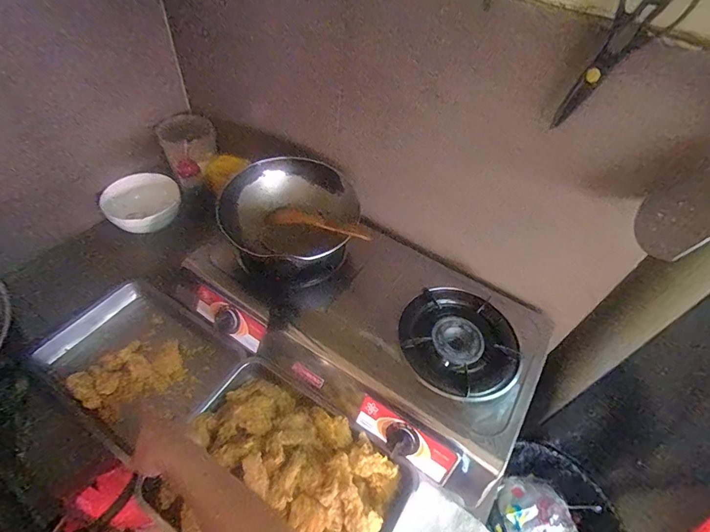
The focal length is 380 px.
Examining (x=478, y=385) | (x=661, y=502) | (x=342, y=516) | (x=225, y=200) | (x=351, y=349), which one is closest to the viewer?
(x=342, y=516)

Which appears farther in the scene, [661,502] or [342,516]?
[661,502]

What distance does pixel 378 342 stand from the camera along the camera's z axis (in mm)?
754

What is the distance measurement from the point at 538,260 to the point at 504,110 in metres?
0.30

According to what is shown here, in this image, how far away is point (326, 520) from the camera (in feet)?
1.87

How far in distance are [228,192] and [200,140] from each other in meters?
0.30

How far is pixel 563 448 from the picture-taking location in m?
1.07

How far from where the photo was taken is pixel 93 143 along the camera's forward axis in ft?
3.05

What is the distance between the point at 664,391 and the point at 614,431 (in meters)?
0.17

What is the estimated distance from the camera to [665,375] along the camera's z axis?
0.97 metres

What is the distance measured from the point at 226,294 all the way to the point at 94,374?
0.28 metres

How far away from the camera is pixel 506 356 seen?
70.3 centimetres

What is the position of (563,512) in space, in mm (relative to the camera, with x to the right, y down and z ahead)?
(555, 656, 1011)

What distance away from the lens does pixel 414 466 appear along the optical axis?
0.64 metres

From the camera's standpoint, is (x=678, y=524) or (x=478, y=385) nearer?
(x=478, y=385)

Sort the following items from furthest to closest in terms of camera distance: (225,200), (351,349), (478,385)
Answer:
(225,200) > (351,349) > (478,385)

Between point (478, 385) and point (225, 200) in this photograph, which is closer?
point (478, 385)

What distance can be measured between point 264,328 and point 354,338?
0.584 ft

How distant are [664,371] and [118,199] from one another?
1.48 metres

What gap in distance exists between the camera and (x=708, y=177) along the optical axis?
0.47 meters

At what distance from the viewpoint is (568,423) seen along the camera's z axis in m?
1.07

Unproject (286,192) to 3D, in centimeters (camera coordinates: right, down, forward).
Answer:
(-15.7, -16.9, 87.6)

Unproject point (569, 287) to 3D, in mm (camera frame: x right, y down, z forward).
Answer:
(416, 41, 737)
